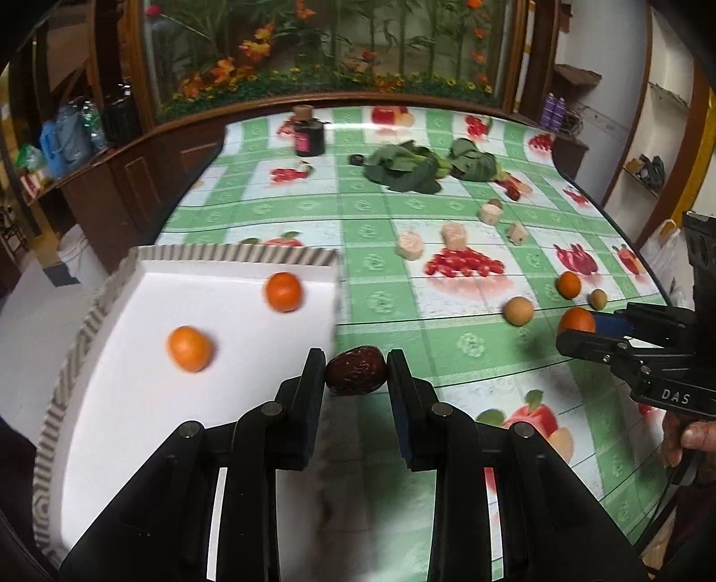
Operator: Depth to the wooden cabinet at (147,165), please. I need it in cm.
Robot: 95
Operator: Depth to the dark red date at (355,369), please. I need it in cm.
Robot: 11
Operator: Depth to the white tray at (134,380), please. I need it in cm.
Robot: 17
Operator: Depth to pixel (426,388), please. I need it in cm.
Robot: 9
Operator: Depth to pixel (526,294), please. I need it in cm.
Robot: 25
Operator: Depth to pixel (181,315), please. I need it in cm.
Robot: 21
